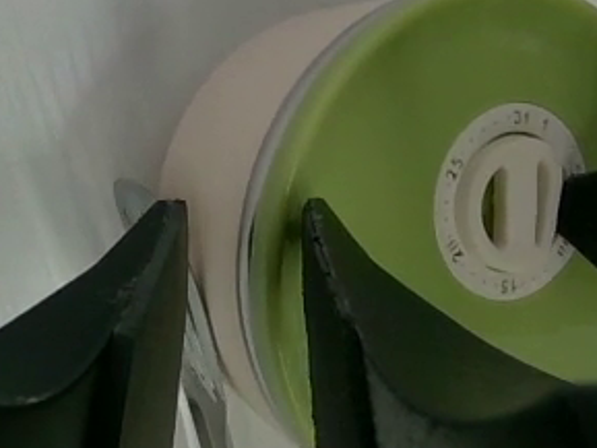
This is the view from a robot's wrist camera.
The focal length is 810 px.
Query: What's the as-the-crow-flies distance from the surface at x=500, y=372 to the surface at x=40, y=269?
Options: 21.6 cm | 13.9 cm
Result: 13.9 cm
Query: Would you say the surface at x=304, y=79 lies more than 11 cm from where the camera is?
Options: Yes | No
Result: Yes
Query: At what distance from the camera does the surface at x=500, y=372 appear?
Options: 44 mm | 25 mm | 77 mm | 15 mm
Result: 77 mm
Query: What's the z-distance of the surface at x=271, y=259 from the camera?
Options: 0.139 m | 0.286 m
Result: 0.139 m
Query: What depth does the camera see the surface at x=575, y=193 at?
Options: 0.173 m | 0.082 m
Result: 0.173 m
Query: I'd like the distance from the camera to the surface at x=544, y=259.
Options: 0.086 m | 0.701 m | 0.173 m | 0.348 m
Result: 0.173 m
